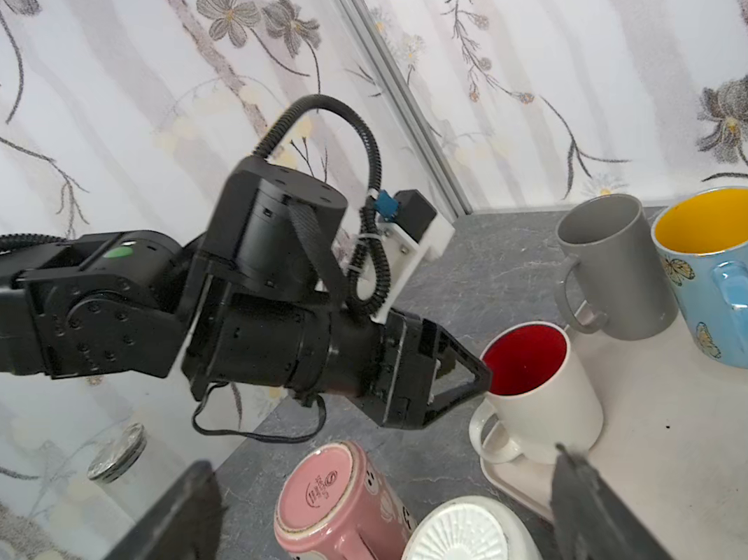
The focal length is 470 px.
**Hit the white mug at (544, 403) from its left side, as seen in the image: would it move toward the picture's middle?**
no

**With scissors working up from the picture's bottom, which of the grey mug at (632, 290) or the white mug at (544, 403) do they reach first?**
the white mug

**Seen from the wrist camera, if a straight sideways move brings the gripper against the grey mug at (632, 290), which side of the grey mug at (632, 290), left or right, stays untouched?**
right

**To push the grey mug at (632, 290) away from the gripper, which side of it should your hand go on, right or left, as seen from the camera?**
left

